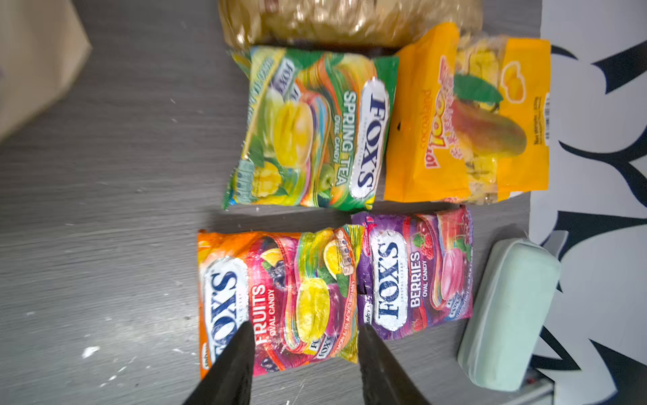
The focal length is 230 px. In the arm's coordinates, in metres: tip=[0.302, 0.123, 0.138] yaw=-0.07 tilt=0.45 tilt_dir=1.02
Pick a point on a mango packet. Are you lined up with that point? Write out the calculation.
Mango packet: at (468, 149)
Spot straight below the gripper: (284, 266)
Offset right in the image ≈ 0.172 m
Offset up in the image ≈ 0.090 m
Image right, in the arm's axes = (cos(yaw), sin(yaw)) = (cos(-0.07), sin(-0.07)) = (0.998, -0.070)
Image up, in the arm's axes = (-sin(yaw), cos(yaw)) = (0.070, 0.998)
Move = offset right × image right + offset up × image up = 0.172 × (0.998, -0.070) + 0.090 × (0.070, 0.998) = (0.178, 0.078) m
New position = tip + move = (0.302, 0.123) + (0.178, 0.078) = (0.480, 0.201) m
Distance to move = √(0.178² + 0.078²) = 0.194 m
Lined up (within 0.02 m)? 0.194 ≥ 0.02, so no
